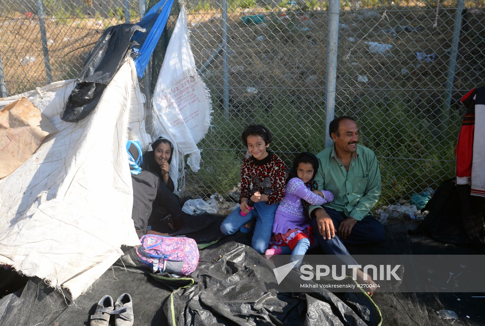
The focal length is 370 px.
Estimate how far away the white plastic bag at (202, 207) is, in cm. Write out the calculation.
Endpoints: (182, 207), (218, 205)
Real span: about 38.9 cm
Apparent span = sqrt((218 - 182)^2 + (207 - 205)^2) = 36 px
Depth = focal length * real span / apparent span = 370 * 38.9 / 36 = 399.8 cm
